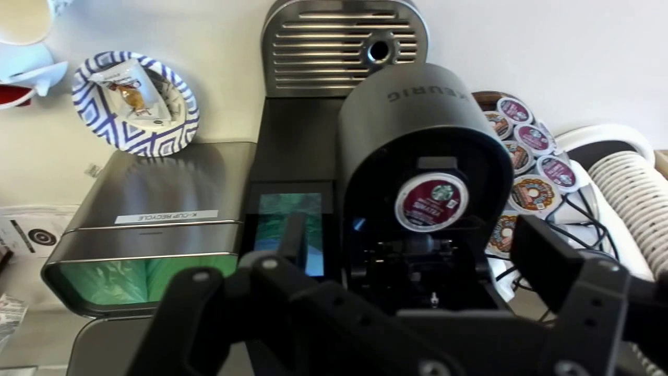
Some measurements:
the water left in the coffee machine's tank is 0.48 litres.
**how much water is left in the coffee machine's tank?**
0.48 litres

**Compute the depth of the bin located at (172, 194) in camera coordinates. (Unit: mm)**
Roughly 493 mm from the viewpoint.

**At what distance from the camera does the coffee machine located at (297, 136) appear, in mm?**
Around 426 mm.

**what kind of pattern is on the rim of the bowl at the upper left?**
blue and white geometric diamonds

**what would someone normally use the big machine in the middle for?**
it's used for brewing single cups of coffee from pods.

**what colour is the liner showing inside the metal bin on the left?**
the liner is green.

**Depth of the white-rimmed pod located at (432, 202) from the viewer, in mm?**
The camera is 262 mm from the white-rimmed pod located at (432, 202).

